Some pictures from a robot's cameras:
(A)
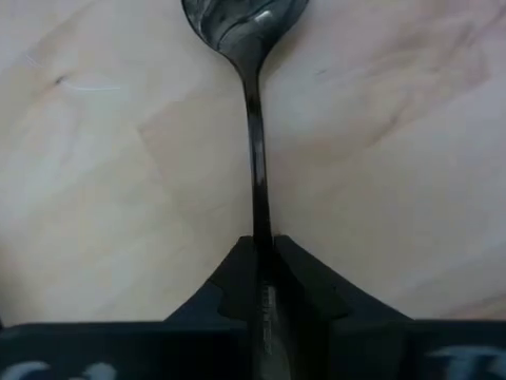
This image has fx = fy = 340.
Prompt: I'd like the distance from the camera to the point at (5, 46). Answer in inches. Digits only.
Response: 4.7

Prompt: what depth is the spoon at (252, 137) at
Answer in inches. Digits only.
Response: 4.4

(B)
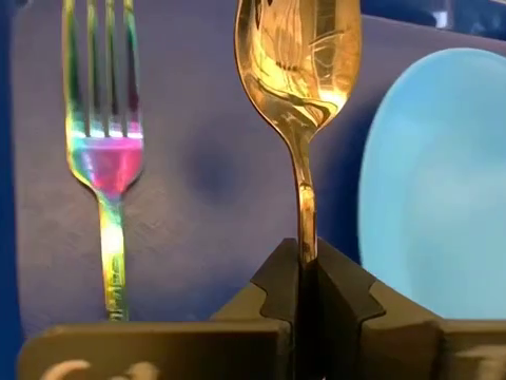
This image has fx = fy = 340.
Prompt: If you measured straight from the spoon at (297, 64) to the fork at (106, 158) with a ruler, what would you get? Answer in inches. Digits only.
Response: 3.1

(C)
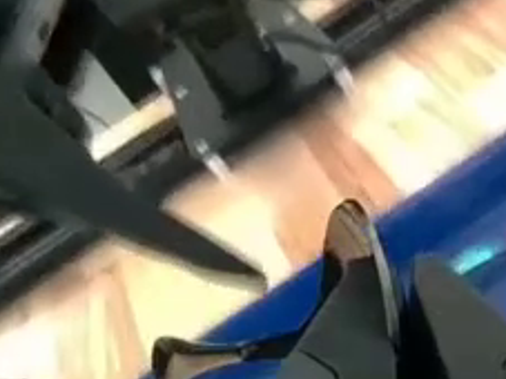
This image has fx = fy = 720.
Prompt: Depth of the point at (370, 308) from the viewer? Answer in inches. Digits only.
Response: 3.3

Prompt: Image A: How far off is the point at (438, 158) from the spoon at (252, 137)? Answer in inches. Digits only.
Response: 2.2

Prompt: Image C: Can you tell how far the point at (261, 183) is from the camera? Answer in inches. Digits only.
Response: 18.7

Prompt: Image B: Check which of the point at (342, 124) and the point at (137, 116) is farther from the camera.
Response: point at (342, 124)

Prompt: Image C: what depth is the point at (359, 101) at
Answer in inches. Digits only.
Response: 19.1

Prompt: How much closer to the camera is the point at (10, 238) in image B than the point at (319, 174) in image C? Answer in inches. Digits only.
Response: 13.2

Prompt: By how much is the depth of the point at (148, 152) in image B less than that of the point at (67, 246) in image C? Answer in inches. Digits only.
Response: 15.7

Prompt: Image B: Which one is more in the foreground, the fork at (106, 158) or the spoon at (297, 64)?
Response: spoon

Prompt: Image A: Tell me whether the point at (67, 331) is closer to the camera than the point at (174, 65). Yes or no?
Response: Yes.

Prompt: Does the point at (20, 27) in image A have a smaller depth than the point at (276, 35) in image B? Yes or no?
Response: No.

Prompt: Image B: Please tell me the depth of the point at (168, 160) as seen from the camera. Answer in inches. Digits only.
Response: 5.6

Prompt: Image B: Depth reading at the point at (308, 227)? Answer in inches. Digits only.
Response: 3.7

